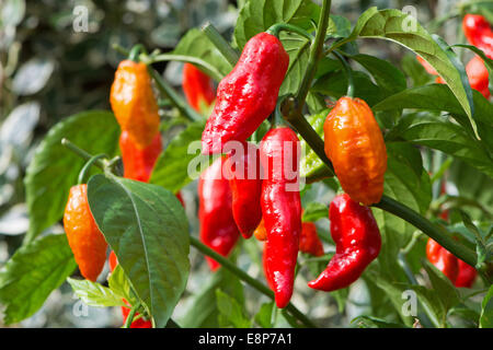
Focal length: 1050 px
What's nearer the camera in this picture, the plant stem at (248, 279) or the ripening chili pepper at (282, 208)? The ripening chili pepper.
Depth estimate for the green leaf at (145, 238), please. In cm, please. About 41.3 centimetres.
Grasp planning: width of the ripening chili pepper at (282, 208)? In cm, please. About 1.4 centimetres.
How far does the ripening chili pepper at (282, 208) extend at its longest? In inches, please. About 2.7 inches.
